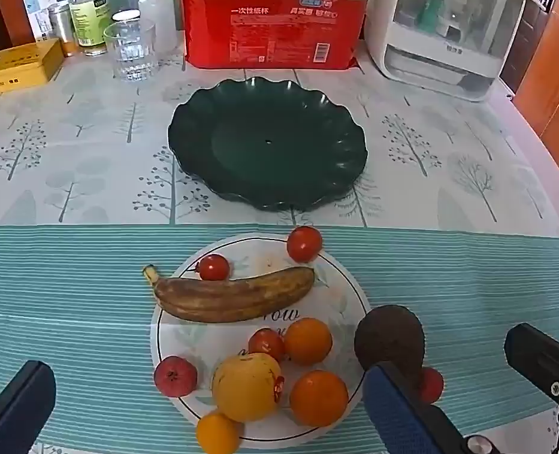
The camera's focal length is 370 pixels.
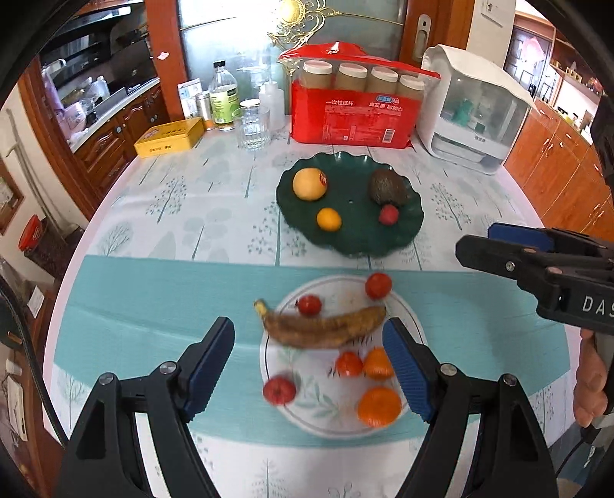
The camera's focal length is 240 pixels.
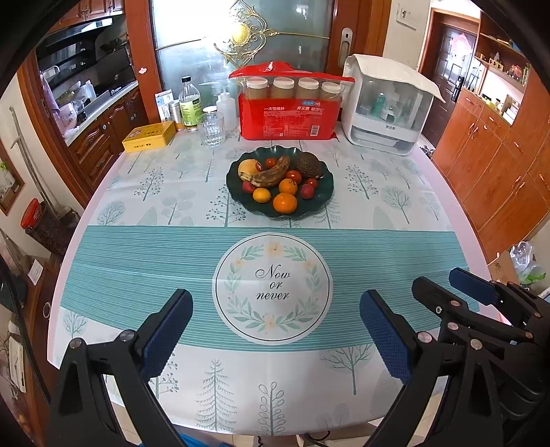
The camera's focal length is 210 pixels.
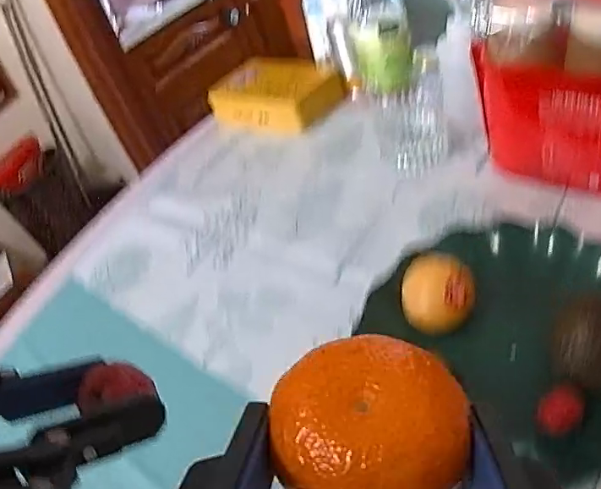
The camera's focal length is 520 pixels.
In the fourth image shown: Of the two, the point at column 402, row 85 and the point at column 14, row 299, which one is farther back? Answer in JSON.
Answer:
{"answer": "point at column 14, row 299"}
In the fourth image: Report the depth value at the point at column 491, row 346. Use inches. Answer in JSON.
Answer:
{"answer_in": 14.5}
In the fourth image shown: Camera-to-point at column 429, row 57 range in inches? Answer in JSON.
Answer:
{"answer_in": 23.6}
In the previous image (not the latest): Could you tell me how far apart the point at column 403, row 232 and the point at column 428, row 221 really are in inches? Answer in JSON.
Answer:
{"answer_in": 4.3}
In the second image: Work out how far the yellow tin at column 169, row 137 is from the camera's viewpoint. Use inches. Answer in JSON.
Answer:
{"answer_in": 17.8}
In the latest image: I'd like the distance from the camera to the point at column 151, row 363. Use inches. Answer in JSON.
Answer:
{"answer_in": 18.6}
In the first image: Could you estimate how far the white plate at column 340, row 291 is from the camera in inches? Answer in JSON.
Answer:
{"answer_in": 13.8}
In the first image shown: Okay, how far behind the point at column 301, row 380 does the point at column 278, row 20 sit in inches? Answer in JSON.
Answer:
{"answer_in": 9.1}
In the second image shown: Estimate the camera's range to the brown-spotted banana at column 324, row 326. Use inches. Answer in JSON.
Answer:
{"answer_in": 9.5}
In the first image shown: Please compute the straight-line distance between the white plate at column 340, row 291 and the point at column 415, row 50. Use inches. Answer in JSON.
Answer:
{"answer_in": 17.6}
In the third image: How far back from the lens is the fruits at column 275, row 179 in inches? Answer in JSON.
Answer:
{"answer_in": 17.2}
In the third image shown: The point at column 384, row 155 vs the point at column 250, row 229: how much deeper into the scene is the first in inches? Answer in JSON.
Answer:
{"answer_in": 7.0}
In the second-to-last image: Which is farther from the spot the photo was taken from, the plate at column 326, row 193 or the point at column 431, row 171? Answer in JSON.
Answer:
{"answer": "point at column 431, row 171"}
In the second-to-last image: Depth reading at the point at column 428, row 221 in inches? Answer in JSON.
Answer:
{"answer_in": 17.3}
